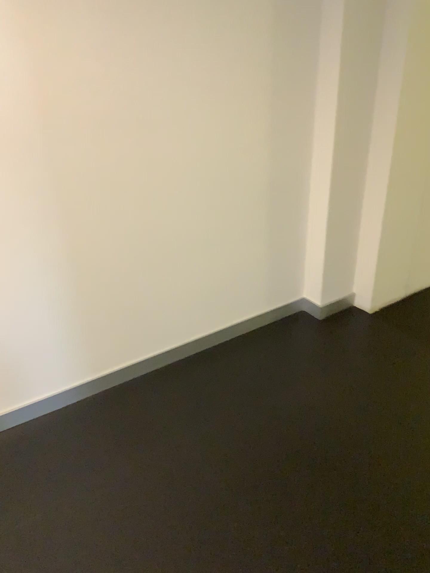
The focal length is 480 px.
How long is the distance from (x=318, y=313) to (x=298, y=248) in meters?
0.38

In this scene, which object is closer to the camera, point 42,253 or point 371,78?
point 42,253

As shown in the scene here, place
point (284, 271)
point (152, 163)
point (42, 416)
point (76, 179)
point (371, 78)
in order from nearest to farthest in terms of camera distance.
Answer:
point (76, 179) < point (152, 163) < point (42, 416) < point (371, 78) < point (284, 271)

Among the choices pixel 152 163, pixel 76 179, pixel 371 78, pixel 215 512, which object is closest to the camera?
pixel 215 512

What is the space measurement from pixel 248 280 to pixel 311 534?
121 cm

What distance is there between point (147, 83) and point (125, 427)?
4.37ft

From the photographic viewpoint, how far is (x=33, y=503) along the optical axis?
165 cm

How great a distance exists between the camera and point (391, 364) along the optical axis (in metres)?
2.24

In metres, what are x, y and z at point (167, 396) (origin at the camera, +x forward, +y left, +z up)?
(2.11, 0.21, -0.49)

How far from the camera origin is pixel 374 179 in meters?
2.35

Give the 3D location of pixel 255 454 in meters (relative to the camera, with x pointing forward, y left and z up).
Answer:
(1.80, -0.15, -0.64)

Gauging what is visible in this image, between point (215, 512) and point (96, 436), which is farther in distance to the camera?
point (96, 436)

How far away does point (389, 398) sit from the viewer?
2.04 meters

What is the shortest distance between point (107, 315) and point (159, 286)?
0.26m

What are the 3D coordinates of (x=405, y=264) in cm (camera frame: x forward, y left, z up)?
(264, -104, 11)

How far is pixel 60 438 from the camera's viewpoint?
1.90 m

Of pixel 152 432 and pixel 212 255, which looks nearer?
pixel 152 432

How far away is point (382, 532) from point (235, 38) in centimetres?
183

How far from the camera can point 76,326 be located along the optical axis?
1965 mm

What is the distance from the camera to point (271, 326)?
255 centimetres

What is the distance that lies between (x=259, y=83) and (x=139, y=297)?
1.04 metres

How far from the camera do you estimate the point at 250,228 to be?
2.28 meters

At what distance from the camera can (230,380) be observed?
219 centimetres
